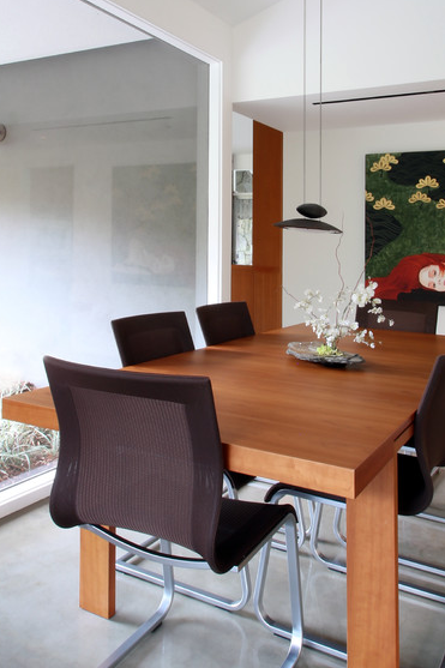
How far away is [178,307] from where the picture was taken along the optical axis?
385 cm

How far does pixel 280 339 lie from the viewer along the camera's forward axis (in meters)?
3.27

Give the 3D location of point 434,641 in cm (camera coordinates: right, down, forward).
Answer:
(69, 97, 212)

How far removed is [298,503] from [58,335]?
4.76 feet

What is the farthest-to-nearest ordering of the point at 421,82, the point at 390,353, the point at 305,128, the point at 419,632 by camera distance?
the point at 305,128, the point at 421,82, the point at 390,353, the point at 419,632

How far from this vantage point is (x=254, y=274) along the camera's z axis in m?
4.92

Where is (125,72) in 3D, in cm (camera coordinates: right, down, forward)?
(-55, -147, 336)

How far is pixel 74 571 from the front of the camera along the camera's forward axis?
101 inches

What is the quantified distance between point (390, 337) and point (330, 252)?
2008 millimetres

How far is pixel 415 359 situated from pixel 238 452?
59.0 inches

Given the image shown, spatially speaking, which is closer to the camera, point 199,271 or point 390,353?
point 390,353

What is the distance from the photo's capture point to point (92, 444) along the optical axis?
1576 mm

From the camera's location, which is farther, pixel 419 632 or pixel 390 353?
pixel 390 353

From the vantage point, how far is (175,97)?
370 cm

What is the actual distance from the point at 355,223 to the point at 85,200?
262 cm

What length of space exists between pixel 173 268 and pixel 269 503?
1.99 meters

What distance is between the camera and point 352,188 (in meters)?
5.08

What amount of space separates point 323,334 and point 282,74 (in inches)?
84.1

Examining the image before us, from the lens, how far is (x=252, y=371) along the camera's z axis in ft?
7.84

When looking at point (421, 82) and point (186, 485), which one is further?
point (421, 82)

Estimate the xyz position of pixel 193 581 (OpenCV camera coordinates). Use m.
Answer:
(-0.10, 0.91, 2.50)

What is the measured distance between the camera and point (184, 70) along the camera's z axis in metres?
3.77

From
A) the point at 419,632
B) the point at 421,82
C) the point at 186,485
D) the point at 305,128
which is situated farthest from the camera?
the point at 305,128
